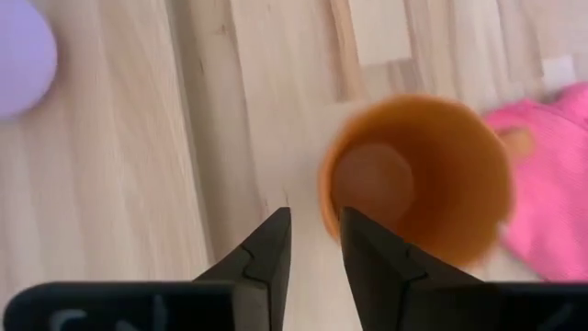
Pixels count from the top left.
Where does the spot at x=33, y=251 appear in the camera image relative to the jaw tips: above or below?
The spot at x=33, y=251 appears below the jaw tips in the camera image.
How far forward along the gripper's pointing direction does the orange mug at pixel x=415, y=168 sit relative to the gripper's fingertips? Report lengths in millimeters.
108 mm or so.
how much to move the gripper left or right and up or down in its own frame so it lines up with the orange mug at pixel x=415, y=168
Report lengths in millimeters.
Aligning the claw with the orange mug at pixel x=415, y=168 in the end effector's frame takes 80 mm right and 21 mm down.
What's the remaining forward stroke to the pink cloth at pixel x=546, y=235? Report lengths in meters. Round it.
Looks like 0.08 m.
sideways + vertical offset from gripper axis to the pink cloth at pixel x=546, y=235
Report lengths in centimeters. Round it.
Move the gripper 17 cm right and 6 cm down.
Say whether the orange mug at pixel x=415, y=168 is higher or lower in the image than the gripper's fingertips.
The orange mug at pixel x=415, y=168 is higher in the image.
